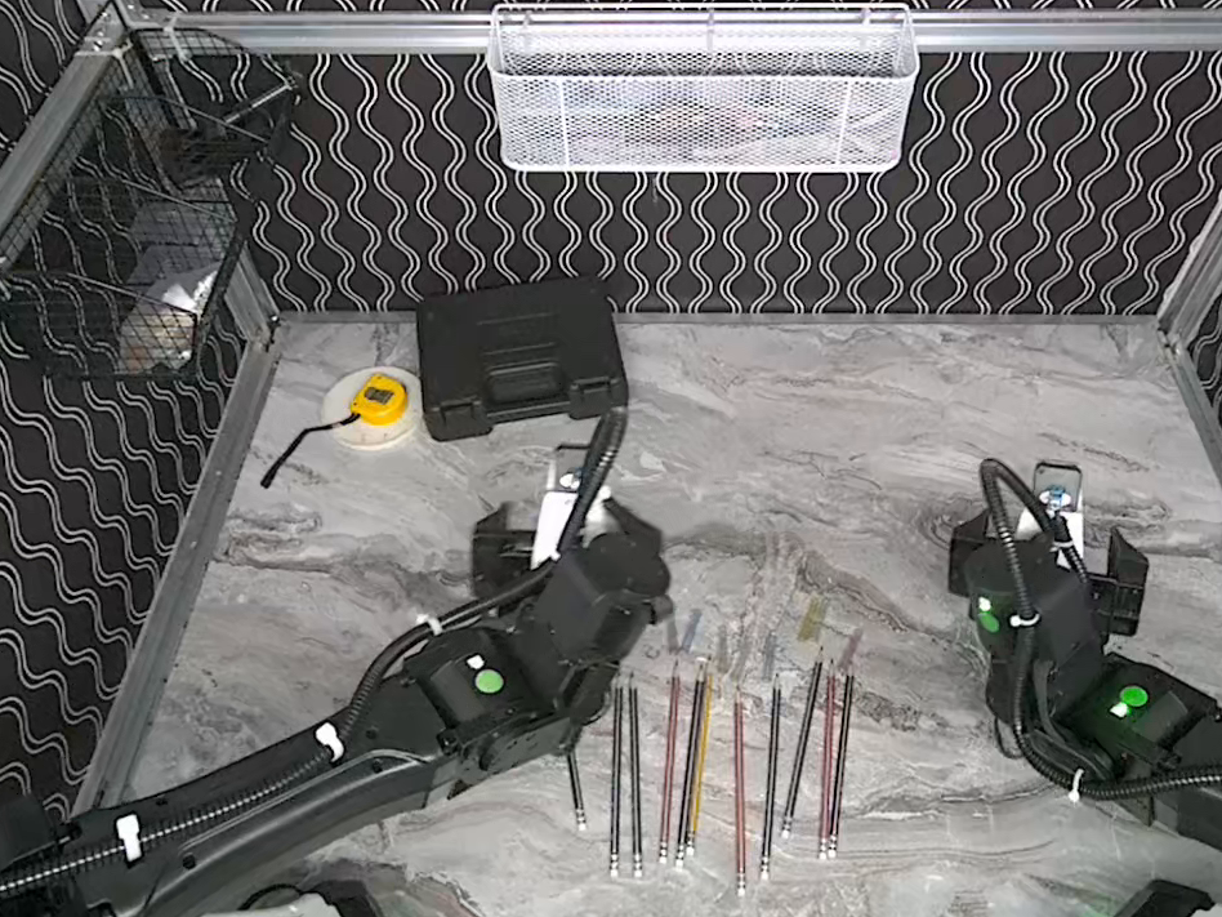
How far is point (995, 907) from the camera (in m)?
0.81
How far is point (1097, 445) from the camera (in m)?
1.11
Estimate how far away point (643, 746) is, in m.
0.89
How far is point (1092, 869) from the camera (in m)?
0.82
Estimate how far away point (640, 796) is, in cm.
85.7
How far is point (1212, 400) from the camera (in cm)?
120.4
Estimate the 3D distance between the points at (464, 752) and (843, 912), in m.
0.44
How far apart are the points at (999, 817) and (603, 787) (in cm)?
35.3
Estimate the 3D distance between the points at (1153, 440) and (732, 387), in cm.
49.0
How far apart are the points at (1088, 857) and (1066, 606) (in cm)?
37.2
